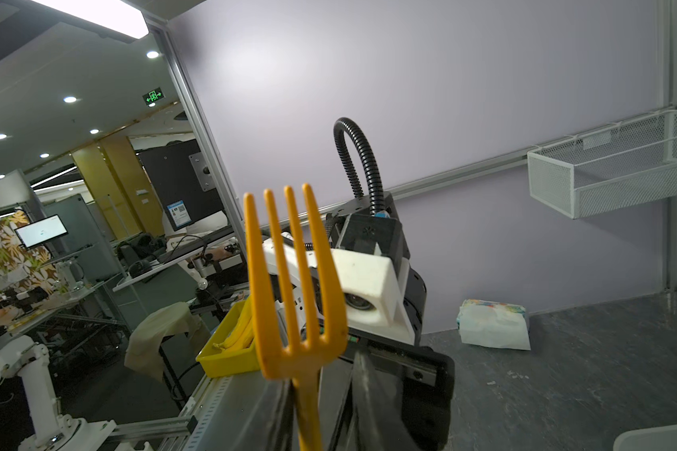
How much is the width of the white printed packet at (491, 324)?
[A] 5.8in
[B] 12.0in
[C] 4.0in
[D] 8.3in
[C]
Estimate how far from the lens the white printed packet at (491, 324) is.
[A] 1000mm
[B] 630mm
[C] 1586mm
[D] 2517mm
[B]
